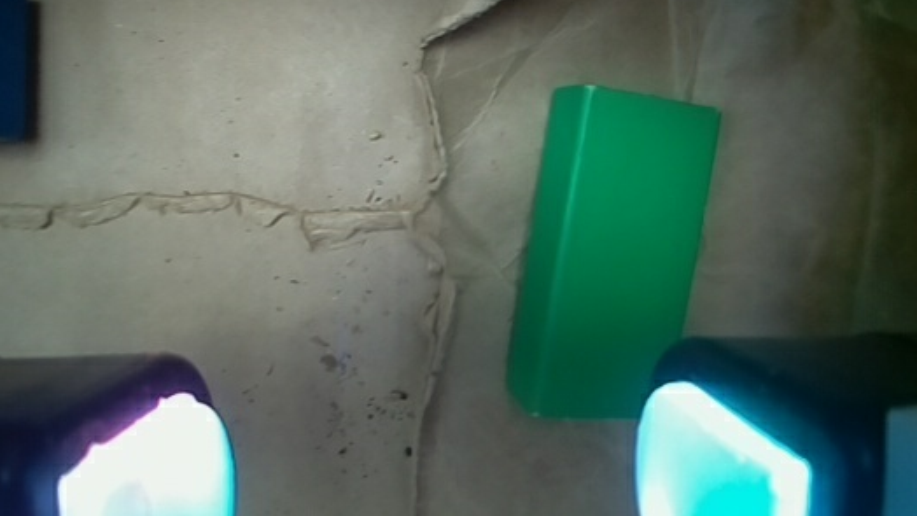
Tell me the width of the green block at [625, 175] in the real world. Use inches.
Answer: 1.2 in.
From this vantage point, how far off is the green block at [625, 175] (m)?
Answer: 0.105 m.
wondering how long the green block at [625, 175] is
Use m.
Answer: 0.060 m.
